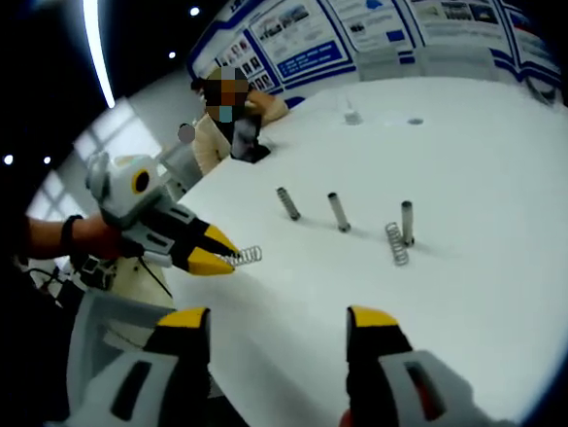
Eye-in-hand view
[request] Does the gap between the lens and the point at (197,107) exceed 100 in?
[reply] yes
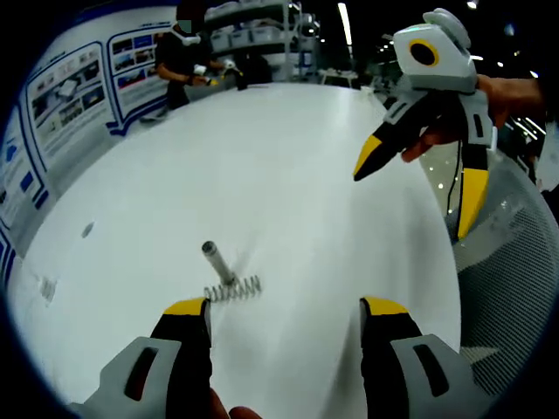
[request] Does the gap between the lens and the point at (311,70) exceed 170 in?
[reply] no
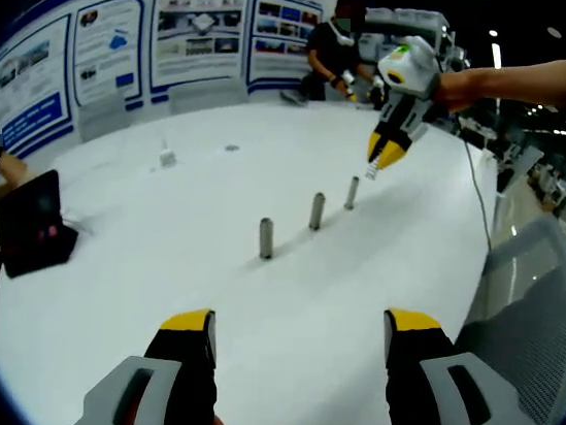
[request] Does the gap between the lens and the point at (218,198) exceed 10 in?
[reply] yes
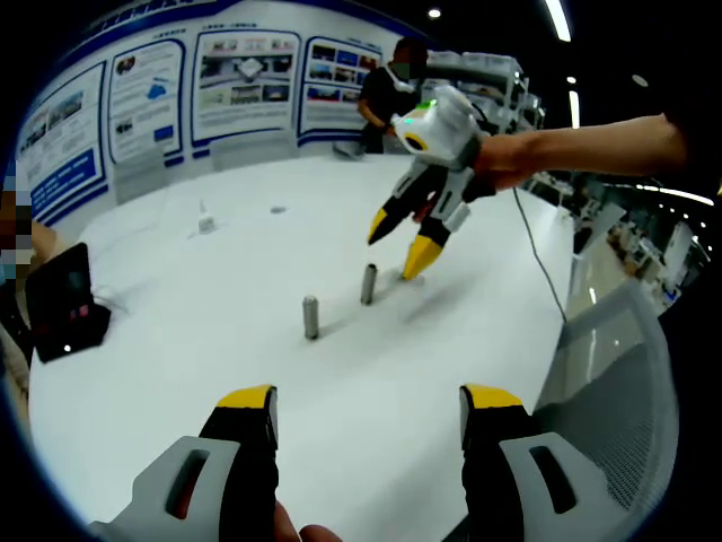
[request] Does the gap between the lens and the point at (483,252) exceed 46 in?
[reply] no
